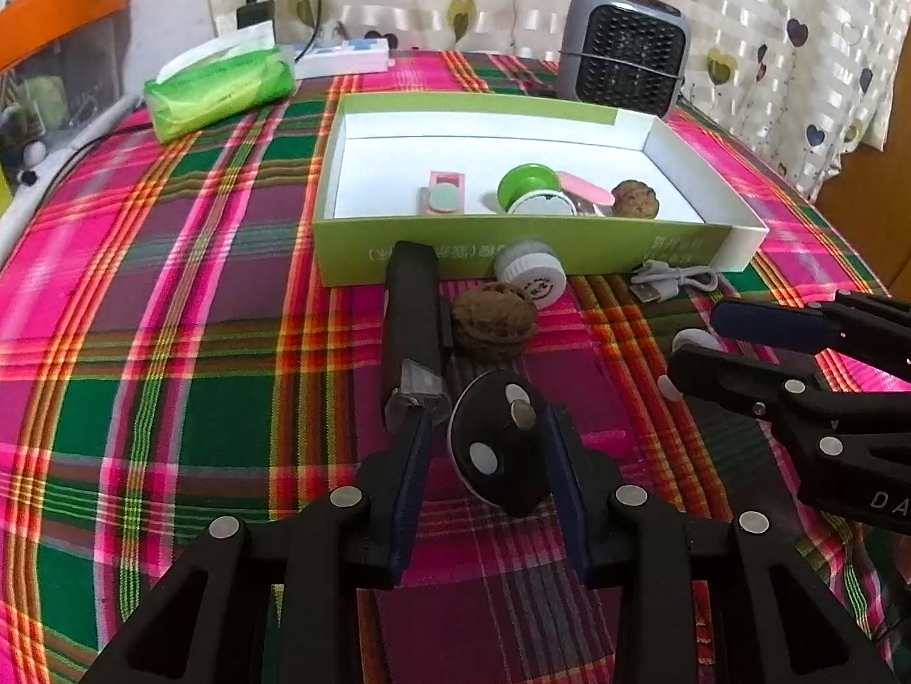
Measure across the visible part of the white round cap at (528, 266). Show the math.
True span ~ 3.0 cm
Edge pixels: (502, 249), (564, 291)
Span in the image = sqrt((564 - 502)**2 + (291 - 249)**2) = 75 px
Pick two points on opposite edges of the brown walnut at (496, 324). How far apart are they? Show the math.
True span ~ 3.0 cm
Edge pixels: (452, 329), (537, 320)
Span in the image = sqrt((537 - 452)**2 + (329 - 320)**2) = 85 px
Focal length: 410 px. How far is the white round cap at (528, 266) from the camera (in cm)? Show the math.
Depth = focal length * true span / span in the image = 410 * 3.0 / 75 = 16.4 cm
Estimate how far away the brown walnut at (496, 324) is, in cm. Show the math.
Depth = focal length * true span / span in the image = 410 * 3.0 / 85 = 14.5 cm
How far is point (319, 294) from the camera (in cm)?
16.4
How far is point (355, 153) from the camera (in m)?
0.24
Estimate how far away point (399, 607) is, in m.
0.09
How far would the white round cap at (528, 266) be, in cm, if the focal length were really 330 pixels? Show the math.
Depth = focal length * true span / span in the image = 330 * 3.0 / 75 = 13.2 cm
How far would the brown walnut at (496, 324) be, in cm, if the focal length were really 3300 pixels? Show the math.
Depth = focal length * true span / span in the image = 3300 * 3.0 / 85 = 116.5 cm
